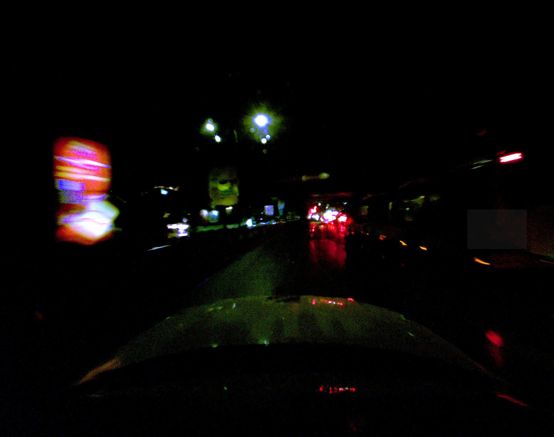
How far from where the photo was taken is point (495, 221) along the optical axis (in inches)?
181

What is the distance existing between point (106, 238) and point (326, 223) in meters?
34.7

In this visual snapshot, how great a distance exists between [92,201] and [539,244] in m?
12.0

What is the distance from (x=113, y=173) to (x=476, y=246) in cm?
1125

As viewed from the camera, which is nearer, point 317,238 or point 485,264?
point 485,264

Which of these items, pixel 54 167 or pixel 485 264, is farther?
pixel 54 167

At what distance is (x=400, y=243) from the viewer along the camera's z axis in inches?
352

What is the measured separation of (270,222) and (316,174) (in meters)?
9.73

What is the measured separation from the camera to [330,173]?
29.7m

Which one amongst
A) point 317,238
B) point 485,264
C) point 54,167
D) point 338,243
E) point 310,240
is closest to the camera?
point 485,264

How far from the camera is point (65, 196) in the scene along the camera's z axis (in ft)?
22.0

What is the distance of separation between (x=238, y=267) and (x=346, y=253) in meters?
4.99

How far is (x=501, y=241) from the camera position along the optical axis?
4442 millimetres

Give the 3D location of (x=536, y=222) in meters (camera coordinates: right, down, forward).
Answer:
(5.25, 0.10, 4.27)

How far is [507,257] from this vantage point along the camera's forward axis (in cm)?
440

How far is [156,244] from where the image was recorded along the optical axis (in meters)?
11.0

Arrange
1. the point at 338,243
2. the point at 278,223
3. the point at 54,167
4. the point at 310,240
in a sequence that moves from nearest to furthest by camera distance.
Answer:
the point at 54,167 < the point at 338,243 < the point at 310,240 < the point at 278,223

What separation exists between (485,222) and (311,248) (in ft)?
22.2

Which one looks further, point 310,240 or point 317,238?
point 317,238

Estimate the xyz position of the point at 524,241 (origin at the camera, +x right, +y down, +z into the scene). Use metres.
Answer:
(5.05, 0.50, 4.30)

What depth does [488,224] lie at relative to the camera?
15.7 feet

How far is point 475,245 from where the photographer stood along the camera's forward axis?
5096mm

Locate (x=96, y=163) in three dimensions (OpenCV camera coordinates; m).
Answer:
(-6.28, -1.82, 7.04)
